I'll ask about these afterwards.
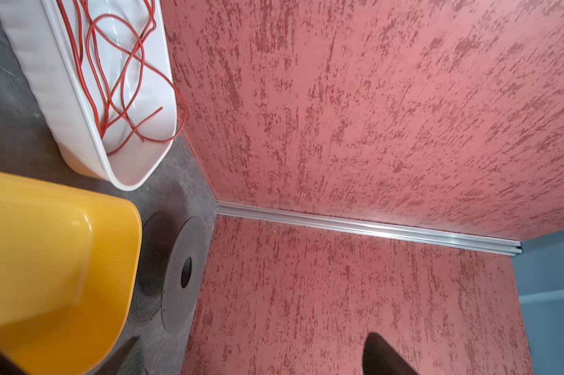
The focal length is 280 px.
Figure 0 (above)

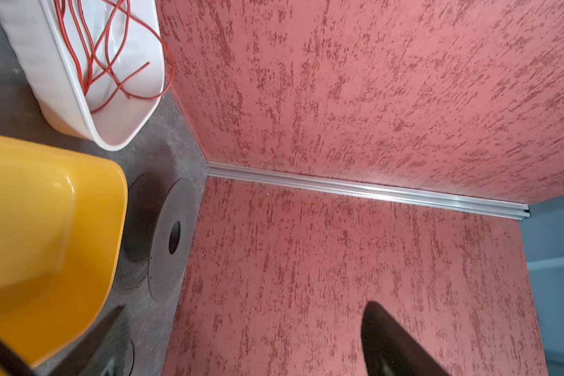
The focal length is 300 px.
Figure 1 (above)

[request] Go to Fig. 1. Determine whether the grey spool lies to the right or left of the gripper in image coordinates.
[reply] left
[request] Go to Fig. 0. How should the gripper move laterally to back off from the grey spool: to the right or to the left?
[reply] right
